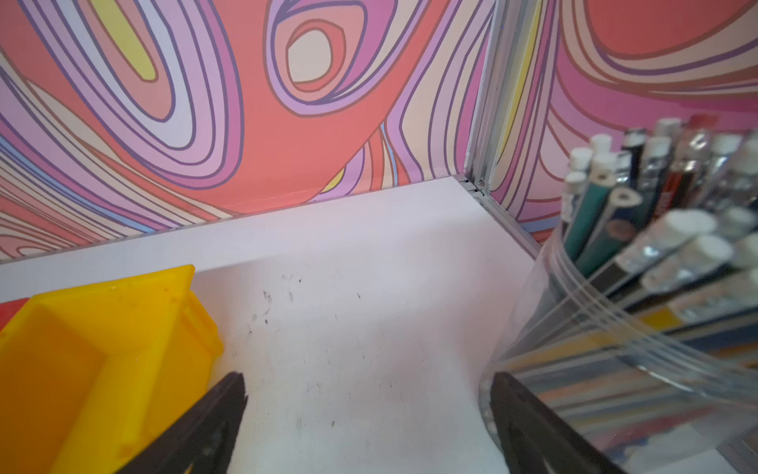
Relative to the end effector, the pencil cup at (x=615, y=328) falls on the right.
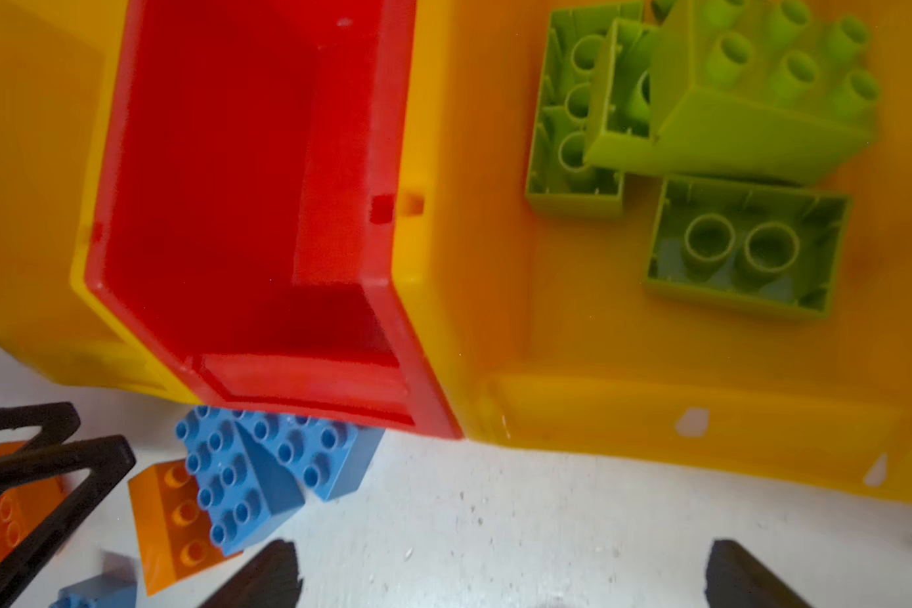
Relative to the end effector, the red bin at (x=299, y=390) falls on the left.
